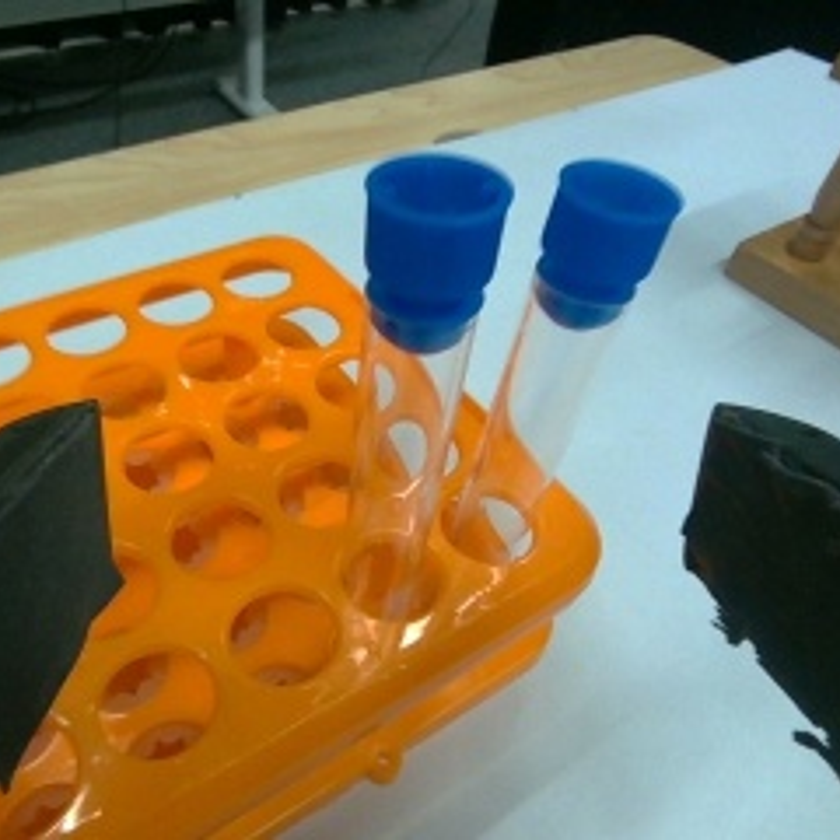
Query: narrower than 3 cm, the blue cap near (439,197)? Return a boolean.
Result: true
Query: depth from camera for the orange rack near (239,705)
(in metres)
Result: Depth: 0.118 m.
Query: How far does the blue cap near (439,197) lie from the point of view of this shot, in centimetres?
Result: That's 8.7 cm.
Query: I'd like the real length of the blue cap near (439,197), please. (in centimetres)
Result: 2.2 cm.
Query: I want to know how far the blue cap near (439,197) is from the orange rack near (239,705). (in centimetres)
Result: That's roughly 8.1 cm.
